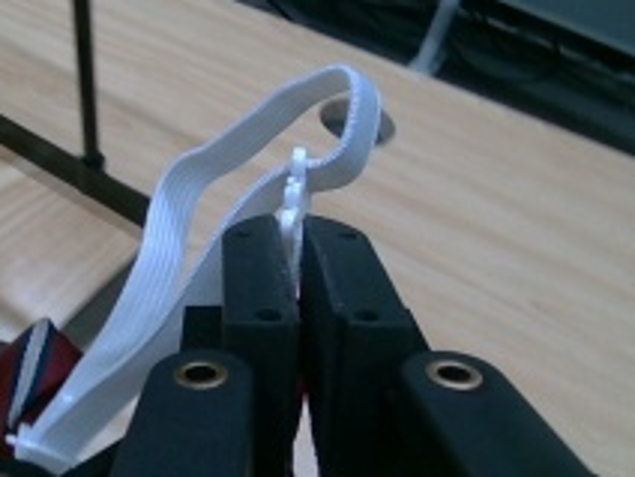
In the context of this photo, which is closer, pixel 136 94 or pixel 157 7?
pixel 136 94

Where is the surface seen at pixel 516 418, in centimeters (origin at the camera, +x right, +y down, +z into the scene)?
(1.9, 1.8, 6.6)

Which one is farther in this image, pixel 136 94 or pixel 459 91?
pixel 459 91

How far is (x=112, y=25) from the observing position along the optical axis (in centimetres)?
43.7

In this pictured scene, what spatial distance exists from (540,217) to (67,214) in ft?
0.88

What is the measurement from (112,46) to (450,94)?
0.770 feet

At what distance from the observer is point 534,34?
78.43 inches

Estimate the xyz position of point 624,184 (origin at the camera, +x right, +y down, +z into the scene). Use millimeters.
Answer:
(193, -34, 442)

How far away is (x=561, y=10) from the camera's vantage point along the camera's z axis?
5.141 ft

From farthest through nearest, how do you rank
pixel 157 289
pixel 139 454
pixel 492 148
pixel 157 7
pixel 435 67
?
1. pixel 435 67
2. pixel 157 7
3. pixel 492 148
4. pixel 157 289
5. pixel 139 454

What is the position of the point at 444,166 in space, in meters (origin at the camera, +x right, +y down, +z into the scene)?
(0.076, -0.044, 0.411)

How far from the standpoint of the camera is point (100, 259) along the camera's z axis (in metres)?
0.29

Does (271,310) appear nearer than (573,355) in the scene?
Yes

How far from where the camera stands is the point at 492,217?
38.8 centimetres

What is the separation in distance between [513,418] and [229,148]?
0.13m

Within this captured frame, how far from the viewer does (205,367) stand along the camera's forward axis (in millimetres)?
72

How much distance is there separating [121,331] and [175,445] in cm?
8.5

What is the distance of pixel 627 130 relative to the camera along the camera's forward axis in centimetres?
181.6

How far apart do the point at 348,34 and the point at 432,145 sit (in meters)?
1.46

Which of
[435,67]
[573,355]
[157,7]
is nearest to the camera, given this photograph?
[573,355]

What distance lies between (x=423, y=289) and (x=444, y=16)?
142.6cm

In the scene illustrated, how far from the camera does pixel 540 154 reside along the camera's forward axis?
445 millimetres

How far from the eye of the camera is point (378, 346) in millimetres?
77
